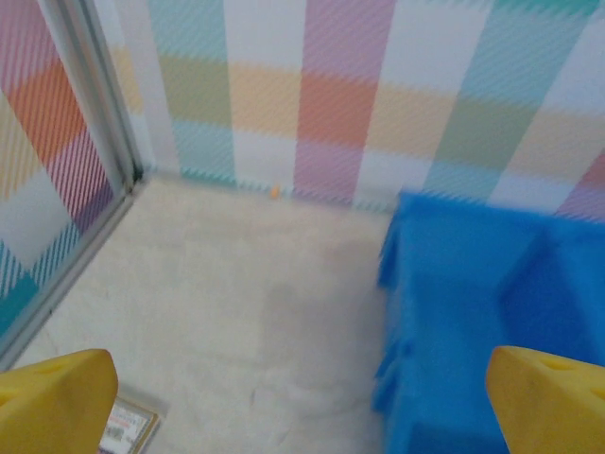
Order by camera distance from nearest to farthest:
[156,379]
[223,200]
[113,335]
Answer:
1. [156,379]
2. [113,335]
3. [223,200]

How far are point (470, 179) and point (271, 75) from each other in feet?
0.920

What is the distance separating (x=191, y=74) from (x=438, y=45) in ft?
0.924

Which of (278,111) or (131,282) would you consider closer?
(131,282)

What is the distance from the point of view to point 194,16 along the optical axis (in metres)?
0.400

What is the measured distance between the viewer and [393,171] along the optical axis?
19.28 inches

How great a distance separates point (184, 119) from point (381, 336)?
0.368 m

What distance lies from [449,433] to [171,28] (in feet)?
1.628

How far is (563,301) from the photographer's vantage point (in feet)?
1.017

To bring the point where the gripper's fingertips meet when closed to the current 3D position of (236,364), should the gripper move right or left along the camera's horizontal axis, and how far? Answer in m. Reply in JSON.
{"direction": "left", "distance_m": 0.059}

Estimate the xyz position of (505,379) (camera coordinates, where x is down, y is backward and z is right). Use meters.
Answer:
(0.035, -0.086, 0.048)

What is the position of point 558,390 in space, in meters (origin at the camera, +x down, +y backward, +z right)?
(0.030, -0.069, 0.049)

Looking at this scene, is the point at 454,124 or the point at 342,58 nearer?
the point at 342,58

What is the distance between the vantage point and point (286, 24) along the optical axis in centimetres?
38.8

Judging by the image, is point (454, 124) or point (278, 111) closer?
point (454, 124)

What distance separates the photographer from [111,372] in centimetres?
9.2

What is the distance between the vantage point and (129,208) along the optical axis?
50.0 centimetres

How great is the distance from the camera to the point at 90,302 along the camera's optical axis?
1.277 ft

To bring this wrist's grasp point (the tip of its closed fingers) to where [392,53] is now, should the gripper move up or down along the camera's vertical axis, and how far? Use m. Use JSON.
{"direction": "up", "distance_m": 0.219}

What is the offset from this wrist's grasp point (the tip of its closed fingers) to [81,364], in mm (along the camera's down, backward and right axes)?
(-5, 12, -48)

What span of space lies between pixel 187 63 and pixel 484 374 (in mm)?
467

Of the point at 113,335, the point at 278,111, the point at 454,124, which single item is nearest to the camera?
the point at 113,335

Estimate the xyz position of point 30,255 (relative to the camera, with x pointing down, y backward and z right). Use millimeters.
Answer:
(32, -430, -312)

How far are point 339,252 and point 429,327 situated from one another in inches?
5.26

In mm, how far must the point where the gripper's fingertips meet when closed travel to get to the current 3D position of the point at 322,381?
277

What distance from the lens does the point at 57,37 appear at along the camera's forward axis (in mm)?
408

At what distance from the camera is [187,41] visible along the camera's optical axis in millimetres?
421
